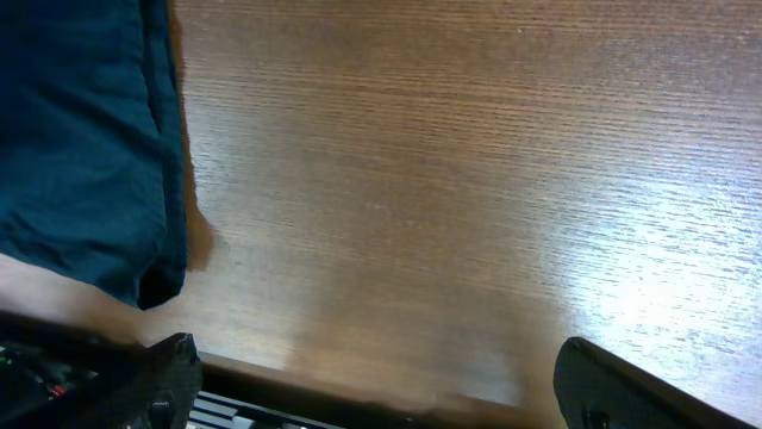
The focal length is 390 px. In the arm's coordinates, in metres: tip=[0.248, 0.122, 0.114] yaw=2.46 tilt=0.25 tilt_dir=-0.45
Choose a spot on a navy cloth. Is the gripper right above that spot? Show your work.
Navy cloth: pixel (93, 215)
Where the gripper would land: (437, 171)
Offset right in the image ~ -0.240 m
Offset up in the image ~ -0.055 m
Image right, in the arm's axes = (cos(yaw), sin(yaw)) = (cos(2.46), sin(2.46)) = (-0.777, 0.630)
Image up, in the arm's axes = (-sin(yaw), cos(yaw)) = (-0.630, -0.777)
Move = offset right * image right + offset up * image up = -0.240 * (-0.777, 0.630) + (-0.055) * (-0.630, -0.777) = (0.221, -0.108) m
New position = tip + move = (0.248, 0.122) + (0.221, -0.108) = (0.469, 0.014) m
Length of the move = sqrt(0.221**2 + (-0.108)**2) = 0.246 m
Lined up (within 0.02 m)? 0.246 >= 0.02, so no
